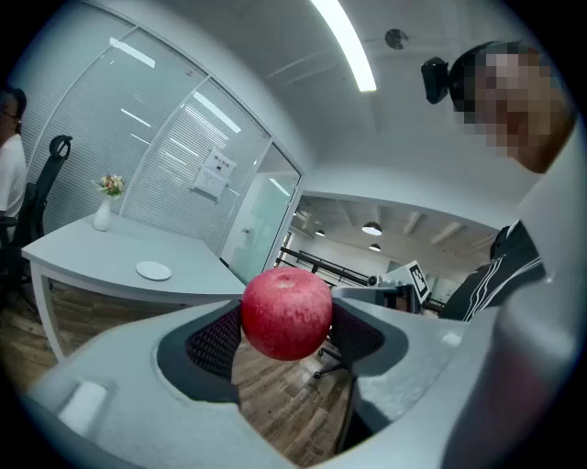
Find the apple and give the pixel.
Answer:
(x=286, y=314)
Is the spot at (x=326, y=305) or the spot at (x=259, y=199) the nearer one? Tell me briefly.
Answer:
The spot at (x=326, y=305), I think.
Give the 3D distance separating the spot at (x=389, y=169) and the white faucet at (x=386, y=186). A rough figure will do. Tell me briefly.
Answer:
I can't see the white faucet here.
